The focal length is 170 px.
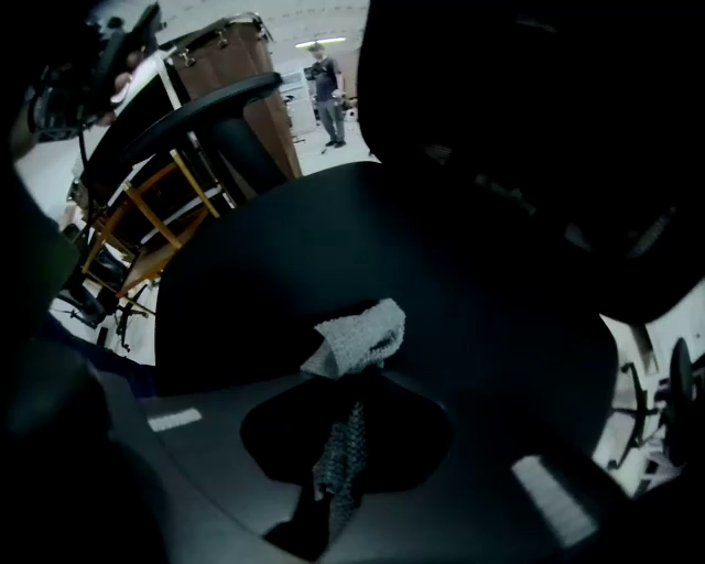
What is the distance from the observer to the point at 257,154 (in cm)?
20.8

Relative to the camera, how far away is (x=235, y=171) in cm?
49.5

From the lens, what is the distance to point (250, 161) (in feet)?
0.687

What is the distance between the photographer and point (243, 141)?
0.584 feet

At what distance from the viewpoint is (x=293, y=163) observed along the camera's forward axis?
0.617 metres

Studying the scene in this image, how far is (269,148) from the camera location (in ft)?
1.610
